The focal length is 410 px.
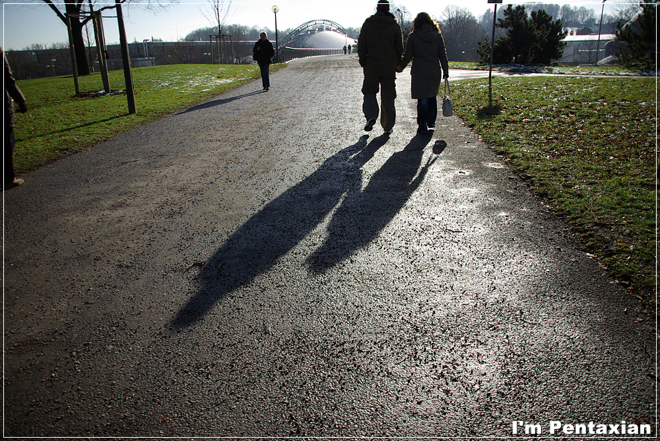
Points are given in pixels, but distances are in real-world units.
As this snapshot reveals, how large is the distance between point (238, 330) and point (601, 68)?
89.8 ft

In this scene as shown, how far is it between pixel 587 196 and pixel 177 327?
13.9 ft

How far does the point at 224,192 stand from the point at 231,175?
68 cm

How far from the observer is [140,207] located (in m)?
4.66

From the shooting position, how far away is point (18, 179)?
566 centimetres

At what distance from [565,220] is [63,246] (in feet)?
15.7

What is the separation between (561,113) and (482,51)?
21.1 metres

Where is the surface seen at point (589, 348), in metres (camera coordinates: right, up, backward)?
(1.49, -0.73, -2.34)

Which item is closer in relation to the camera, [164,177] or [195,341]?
[195,341]

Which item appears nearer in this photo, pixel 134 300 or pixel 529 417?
pixel 529 417

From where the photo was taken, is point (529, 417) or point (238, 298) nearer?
point (529, 417)

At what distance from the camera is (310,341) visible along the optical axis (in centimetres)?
249

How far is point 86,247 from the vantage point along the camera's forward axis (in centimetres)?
379

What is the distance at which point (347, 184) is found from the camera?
16.8ft

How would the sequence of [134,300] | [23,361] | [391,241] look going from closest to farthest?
1. [23,361]
2. [134,300]
3. [391,241]

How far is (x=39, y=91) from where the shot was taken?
17.2 metres

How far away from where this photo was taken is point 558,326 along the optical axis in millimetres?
2539

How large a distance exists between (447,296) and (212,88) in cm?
1535

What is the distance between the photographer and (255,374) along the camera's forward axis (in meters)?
2.26

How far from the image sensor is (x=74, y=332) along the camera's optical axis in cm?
263

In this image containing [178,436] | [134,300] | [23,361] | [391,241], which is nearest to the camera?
[178,436]

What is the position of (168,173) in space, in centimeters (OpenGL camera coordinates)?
(-233, 69, -591)

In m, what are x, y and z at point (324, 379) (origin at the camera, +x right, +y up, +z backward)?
(-0.03, -0.86, -2.21)
